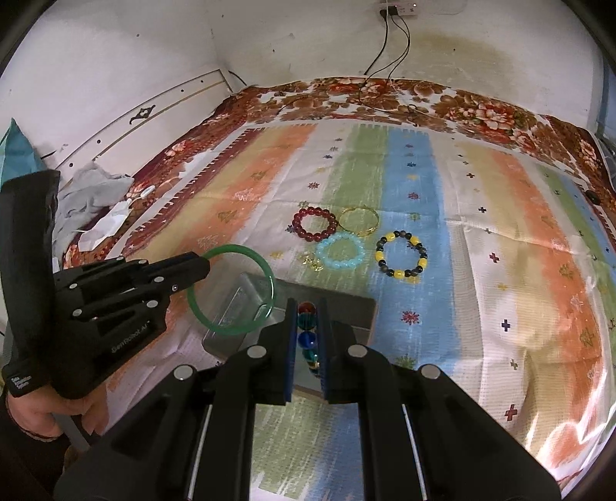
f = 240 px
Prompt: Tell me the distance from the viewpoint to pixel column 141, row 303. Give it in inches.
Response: It's roughly 4.1 inches from the lens.

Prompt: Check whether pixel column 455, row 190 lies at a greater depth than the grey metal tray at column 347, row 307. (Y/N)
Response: Y

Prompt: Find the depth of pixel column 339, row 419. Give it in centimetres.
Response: About 18.6 centimetres from the camera.

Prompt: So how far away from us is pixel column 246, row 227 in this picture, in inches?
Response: 15.5 inches, roughly.

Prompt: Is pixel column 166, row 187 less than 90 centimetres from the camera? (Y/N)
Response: Y

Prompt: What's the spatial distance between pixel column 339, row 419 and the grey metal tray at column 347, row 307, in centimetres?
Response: Somewhere around 11.6 centimetres.

